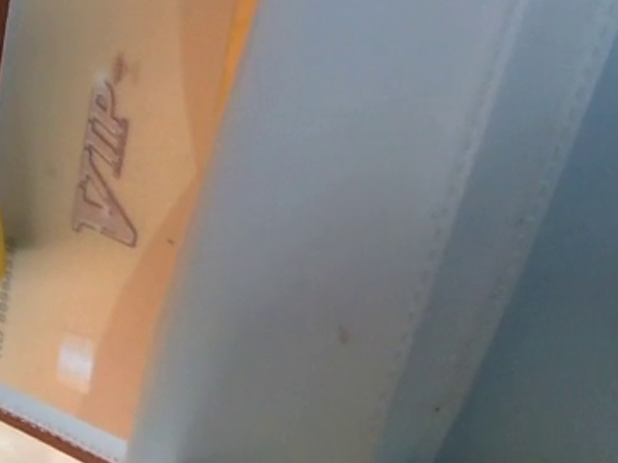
how about the pale sleeve leaf near column 365, row 267, is it farther than 200 mm from the camera
No
What distance is point column 233, row 45 from the camera at? Measure in mm.
Approx. 114 mm
So how far away from us is point column 228, row 207 in this picture? Measure in mm.
Approx. 105 mm
